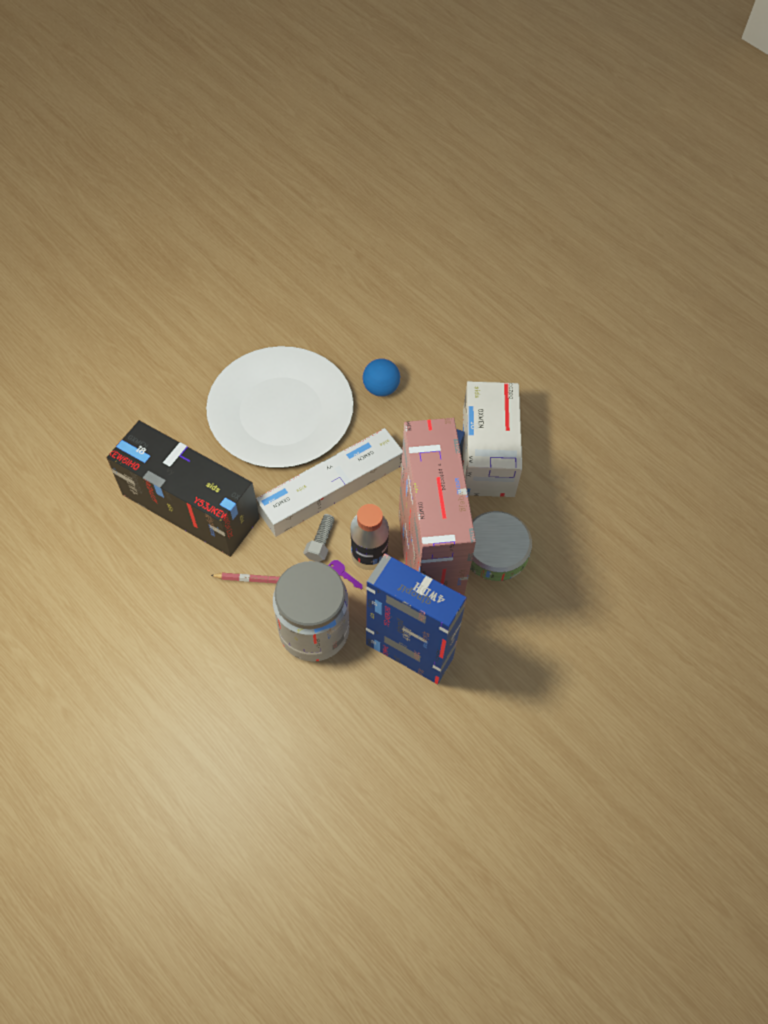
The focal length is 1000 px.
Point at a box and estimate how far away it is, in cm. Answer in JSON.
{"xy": [412, 618], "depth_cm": 105.9}
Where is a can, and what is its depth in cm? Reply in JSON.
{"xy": [500, 546], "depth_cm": 123.4}
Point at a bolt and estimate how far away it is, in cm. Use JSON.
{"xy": [319, 541], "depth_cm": 125.1}
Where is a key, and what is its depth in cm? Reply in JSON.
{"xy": [344, 574], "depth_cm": 124.8}
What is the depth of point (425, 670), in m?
1.166
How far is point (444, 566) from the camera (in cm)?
107.7
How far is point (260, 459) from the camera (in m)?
1.311
